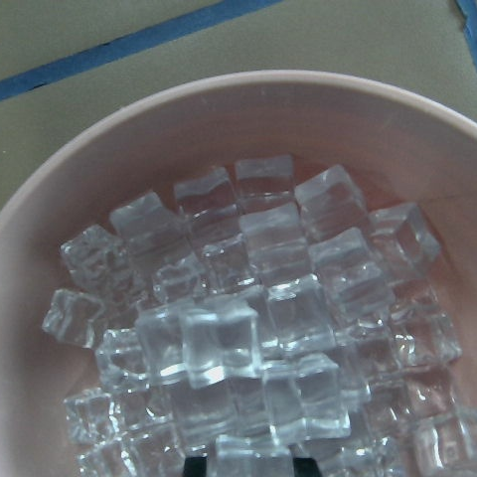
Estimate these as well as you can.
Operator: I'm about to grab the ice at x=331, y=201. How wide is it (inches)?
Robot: 0.9in
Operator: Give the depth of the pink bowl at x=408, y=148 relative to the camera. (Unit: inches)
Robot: 5.8in
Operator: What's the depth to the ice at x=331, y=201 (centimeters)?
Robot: 17.7cm
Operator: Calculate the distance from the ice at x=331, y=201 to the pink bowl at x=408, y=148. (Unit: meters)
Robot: 0.037m
